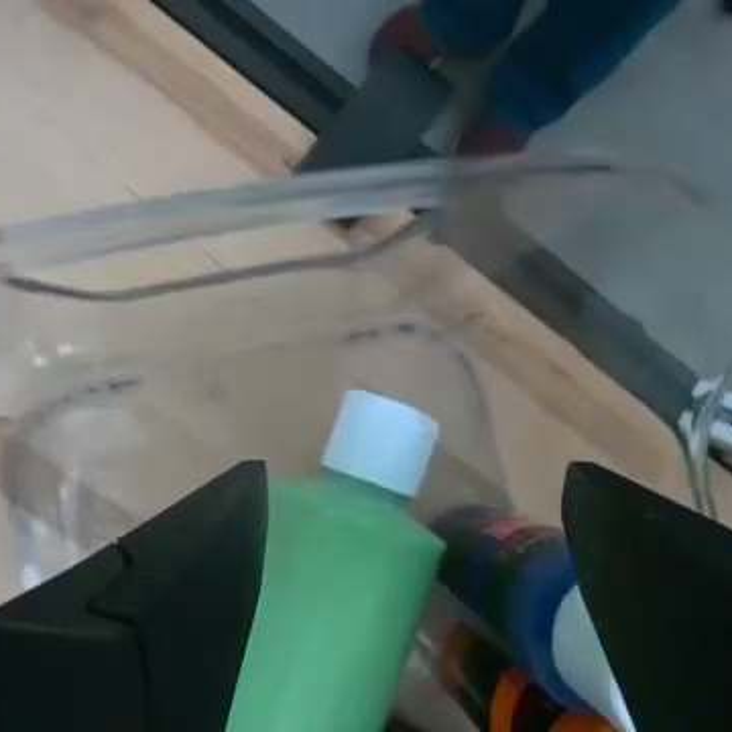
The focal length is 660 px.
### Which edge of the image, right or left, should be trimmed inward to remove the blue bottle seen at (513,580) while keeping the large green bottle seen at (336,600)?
right

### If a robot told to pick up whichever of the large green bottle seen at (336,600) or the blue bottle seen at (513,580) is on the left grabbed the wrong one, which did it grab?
the blue bottle

